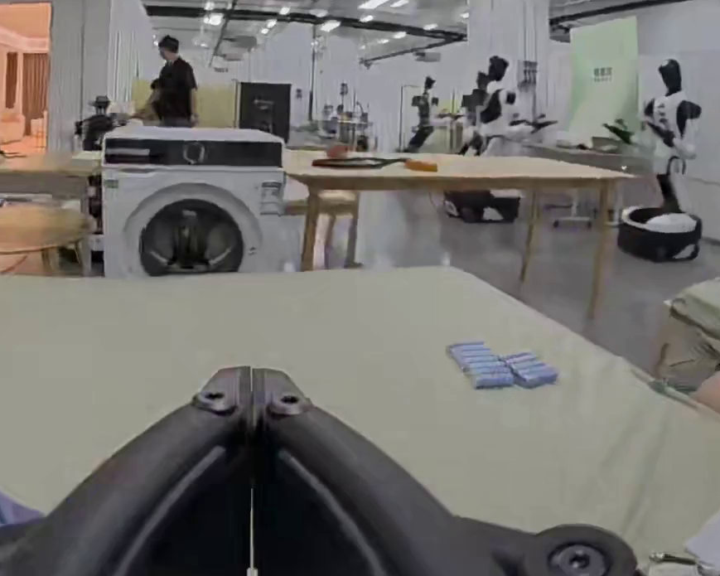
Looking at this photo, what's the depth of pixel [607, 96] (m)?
about 4.35 meters

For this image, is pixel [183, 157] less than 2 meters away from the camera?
yes

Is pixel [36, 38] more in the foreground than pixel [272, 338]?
no

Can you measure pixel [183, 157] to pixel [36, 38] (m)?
about 5.78 meters

